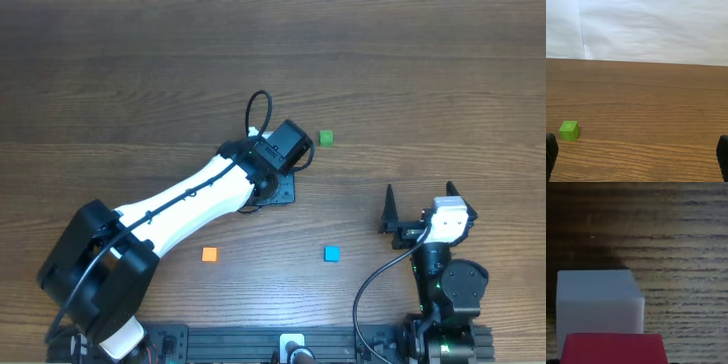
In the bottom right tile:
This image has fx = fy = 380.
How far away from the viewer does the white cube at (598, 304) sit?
Roughly 4.3 inches.

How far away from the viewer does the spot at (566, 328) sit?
Roughly 4.3 inches.

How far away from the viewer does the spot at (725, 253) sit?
Roughly 5.5 inches.

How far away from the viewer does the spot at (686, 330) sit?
Roughly 5.8 inches.

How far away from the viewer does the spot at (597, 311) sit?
Roughly 4.3 inches.

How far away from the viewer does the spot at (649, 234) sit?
Roughly 5.2 inches.

